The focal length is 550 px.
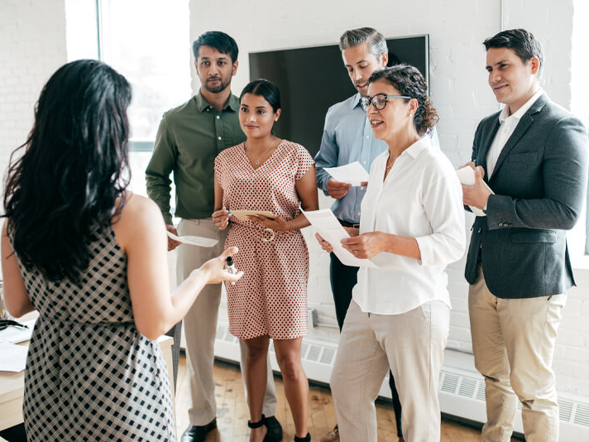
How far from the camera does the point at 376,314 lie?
1.90 metres

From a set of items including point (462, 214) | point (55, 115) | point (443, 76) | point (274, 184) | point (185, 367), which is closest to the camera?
point (55, 115)

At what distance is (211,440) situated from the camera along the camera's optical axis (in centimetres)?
290

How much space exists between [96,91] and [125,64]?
13.7ft

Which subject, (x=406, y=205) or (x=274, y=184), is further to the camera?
(x=274, y=184)

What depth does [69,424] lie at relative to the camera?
1.35 m

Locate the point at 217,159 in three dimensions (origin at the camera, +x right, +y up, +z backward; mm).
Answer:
(-374, 298, -2663)

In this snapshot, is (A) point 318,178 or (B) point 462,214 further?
(A) point 318,178

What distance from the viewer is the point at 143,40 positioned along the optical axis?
493cm

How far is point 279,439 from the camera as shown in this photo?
2851 millimetres

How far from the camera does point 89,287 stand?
4.33 ft

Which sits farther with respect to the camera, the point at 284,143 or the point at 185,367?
the point at 185,367

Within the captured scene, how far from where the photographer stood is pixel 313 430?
2.97 meters

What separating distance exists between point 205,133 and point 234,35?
1.35 m

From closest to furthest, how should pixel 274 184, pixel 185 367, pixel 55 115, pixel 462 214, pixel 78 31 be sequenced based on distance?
pixel 55 115 → pixel 462 214 → pixel 274 184 → pixel 185 367 → pixel 78 31

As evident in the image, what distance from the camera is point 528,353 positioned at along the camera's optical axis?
82.6 inches

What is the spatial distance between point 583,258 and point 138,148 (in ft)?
12.1

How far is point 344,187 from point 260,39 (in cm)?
167

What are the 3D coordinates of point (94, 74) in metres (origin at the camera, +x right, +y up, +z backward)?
(-0.45, 0.33, -1.25)

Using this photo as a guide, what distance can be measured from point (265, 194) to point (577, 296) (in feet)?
5.43

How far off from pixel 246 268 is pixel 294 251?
0.23 m

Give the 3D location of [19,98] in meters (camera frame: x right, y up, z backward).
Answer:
(-2.66, 1.19, -5.31)

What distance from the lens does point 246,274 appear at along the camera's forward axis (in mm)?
2523
